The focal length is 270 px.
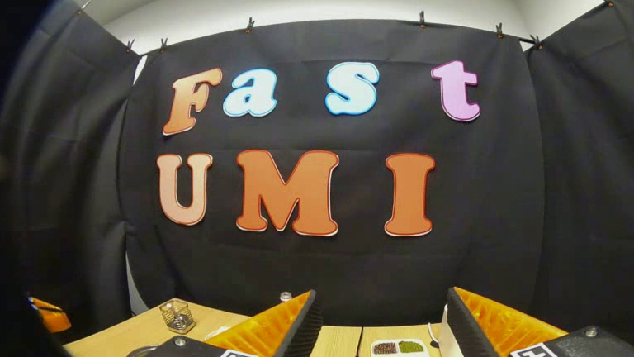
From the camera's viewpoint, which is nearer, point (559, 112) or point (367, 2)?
point (559, 112)

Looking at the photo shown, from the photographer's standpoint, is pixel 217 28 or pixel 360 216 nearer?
pixel 360 216

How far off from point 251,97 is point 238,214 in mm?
466

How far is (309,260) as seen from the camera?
834mm

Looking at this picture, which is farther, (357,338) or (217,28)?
(217,28)

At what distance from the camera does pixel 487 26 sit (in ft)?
3.097

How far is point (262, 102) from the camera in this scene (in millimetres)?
921

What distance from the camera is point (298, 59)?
0.919m

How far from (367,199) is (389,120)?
0.969 feet

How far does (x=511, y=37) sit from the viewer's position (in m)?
0.787

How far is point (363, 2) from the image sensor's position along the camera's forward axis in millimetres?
1040

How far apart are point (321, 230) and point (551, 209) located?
820mm

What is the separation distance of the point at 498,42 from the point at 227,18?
1.269 meters

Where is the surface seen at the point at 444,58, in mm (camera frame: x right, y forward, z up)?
(436, 826, 513)

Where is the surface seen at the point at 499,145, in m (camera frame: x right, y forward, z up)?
(0.601, 0.755, 0.138)

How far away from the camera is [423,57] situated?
83.9cm

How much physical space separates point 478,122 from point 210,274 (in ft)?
3.717

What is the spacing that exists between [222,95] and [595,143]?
134.3cm

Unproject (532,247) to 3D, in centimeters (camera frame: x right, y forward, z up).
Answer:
(73.3, 69.0, -26.4)

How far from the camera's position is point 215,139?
939 mm

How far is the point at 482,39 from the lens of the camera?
81.1 cm
